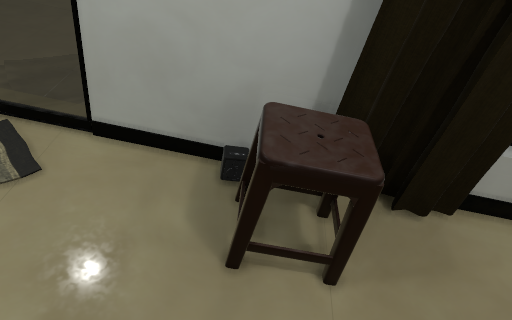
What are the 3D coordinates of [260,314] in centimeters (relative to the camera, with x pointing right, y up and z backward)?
(1.4, -49.0, -111.3)

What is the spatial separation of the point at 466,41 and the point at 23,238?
5.176 ft

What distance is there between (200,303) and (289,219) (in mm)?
503

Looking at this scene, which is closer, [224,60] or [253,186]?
[253,186]

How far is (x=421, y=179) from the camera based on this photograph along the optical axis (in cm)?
144.2

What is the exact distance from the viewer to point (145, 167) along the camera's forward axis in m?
1.502

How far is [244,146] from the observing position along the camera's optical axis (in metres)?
1.574

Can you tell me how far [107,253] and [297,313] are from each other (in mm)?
658

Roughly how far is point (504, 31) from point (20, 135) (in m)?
1.835

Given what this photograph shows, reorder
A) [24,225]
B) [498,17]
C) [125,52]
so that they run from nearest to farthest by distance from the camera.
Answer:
[498,17], [24,225], [125,52]

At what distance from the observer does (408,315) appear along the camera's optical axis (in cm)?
121.3

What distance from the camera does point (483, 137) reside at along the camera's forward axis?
1.278 meters

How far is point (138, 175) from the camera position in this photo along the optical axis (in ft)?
4.788

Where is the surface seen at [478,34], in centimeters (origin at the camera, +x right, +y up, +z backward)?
(71.0, 40.1, -112.0)

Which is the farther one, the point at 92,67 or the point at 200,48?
the point at 92,67

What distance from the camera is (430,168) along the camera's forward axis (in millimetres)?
1406

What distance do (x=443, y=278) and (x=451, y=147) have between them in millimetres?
509

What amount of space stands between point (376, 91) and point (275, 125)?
40.3cm

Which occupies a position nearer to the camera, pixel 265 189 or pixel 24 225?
pixel 265 189

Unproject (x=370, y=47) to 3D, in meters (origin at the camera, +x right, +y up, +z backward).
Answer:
(0.373, 0.366, -1.141)

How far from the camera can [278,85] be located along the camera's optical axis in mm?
1369

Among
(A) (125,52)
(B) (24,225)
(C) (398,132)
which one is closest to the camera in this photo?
(B) (24,225)

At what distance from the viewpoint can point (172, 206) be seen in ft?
4.499
